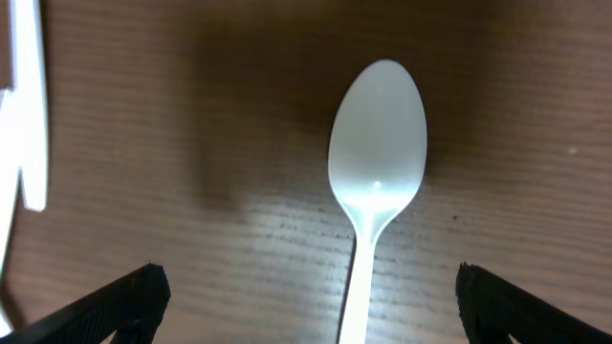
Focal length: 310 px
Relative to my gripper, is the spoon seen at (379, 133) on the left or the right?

right

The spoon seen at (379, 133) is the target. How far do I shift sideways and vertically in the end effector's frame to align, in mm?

right: 28 millimeters and up: 34 millimeters

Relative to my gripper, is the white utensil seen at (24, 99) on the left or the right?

left

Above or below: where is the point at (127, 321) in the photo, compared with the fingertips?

below

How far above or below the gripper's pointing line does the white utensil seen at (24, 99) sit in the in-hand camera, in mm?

up: 44 millimeters

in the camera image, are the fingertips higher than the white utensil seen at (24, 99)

no

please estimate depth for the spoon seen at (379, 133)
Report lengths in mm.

118 millimeters

